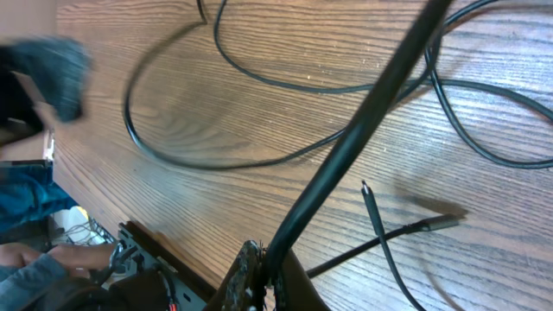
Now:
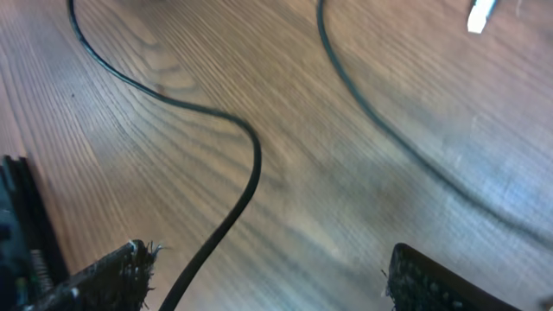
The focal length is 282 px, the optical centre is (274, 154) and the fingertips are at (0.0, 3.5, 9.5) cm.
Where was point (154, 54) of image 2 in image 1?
[160, 120]
